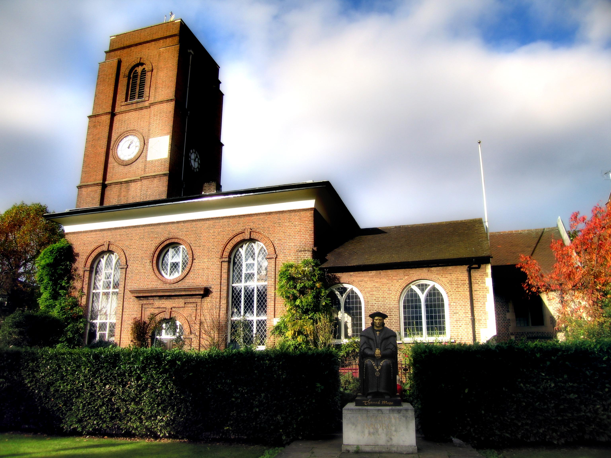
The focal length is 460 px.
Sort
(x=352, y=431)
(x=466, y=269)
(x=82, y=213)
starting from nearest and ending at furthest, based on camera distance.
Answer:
(x=352, y=431)
(x=466, y=269)
(x=82, y=213)

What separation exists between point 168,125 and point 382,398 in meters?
18.7

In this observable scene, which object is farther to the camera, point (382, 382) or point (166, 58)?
point (166, 58)

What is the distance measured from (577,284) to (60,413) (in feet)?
56.6

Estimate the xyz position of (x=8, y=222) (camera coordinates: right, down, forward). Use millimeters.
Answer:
(-21666, -442, 33406)

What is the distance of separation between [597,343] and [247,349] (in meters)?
7.48

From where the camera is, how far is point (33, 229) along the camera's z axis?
112 feet

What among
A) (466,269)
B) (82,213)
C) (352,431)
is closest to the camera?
(352,431)

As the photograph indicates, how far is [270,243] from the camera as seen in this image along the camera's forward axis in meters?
18.3

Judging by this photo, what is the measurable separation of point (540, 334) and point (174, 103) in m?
21.0

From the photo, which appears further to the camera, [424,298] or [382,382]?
[424,298]

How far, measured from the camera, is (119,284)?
2020cm

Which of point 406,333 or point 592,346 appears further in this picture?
point 406,333

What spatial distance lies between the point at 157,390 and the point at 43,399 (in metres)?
3.30

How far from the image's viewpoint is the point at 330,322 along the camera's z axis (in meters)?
16.2

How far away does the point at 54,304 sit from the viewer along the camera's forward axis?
20688 millimetres

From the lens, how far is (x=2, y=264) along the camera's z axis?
110 feet

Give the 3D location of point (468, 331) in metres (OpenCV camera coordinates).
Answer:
(5.63, 3.55, 15.84)

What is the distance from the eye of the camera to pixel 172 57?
2469 centimetres

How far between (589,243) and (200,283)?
1525 cm

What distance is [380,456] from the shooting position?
844 cm

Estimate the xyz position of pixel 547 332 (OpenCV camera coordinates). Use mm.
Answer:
(11026, 4725, 20906)

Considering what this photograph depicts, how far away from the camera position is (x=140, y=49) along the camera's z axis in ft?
84.7
